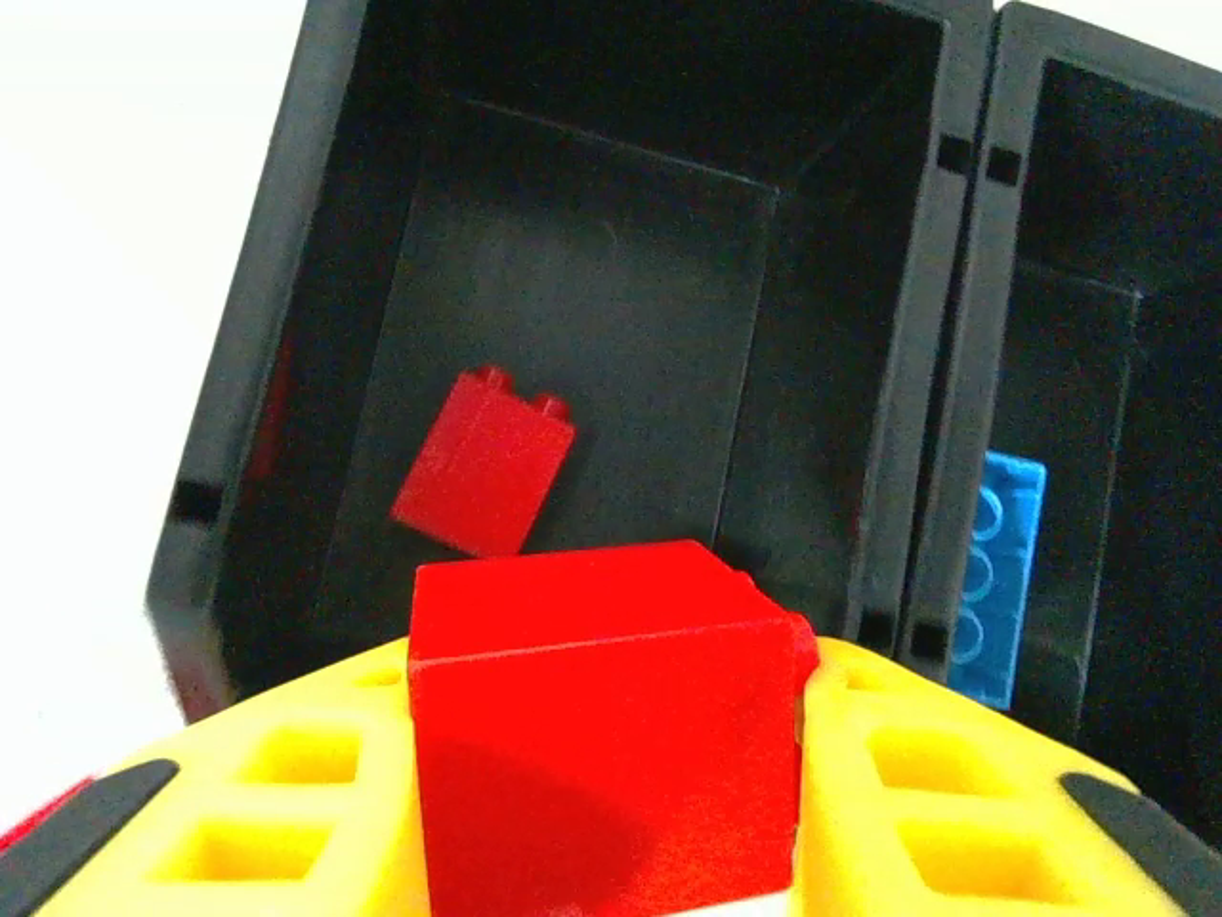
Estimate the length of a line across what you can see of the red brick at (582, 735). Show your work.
True size ≈ 3.6 cm
Opposite edges: (418, 750), (794, 718)
Size in pixels = √((794 − 418)² + (750 − 718)²) = 377 px
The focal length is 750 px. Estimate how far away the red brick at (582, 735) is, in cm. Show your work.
Distance from the camera = focal length × true size ÷ size in pixels = 750 × 3.6 ÷ 377 = 7.2 cm
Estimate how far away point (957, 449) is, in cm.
13.3
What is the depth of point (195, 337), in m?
0.188
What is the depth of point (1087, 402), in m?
0.227
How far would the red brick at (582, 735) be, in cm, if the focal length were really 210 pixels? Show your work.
Distance from the camera = focal length × true size ÷ size in pixels = 210 × 3.6 ÷ 377 = 2.0 cm
